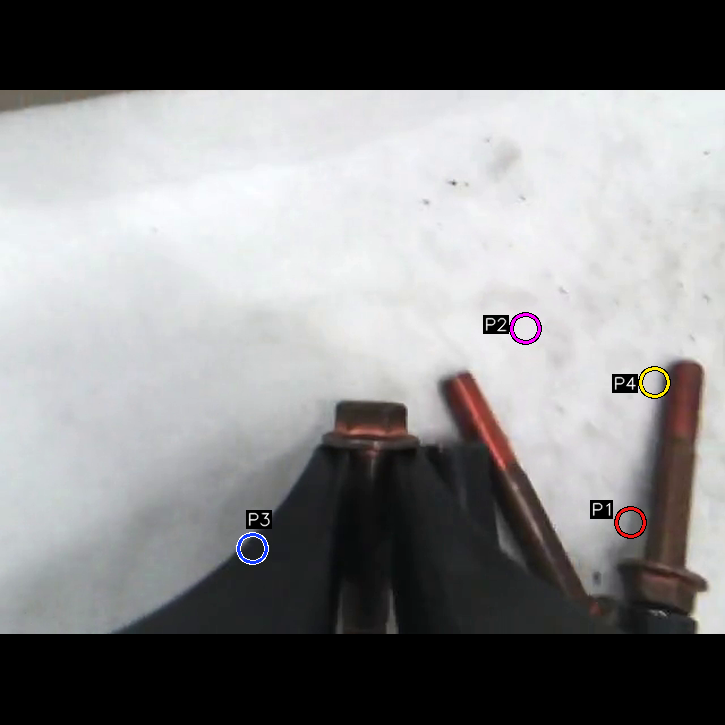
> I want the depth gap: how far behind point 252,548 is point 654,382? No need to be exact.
10 cm
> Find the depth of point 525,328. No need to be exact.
16 cm
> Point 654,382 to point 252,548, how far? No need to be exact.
14 cm
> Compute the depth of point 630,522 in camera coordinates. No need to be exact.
16 cm
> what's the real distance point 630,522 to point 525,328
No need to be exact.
6 cm
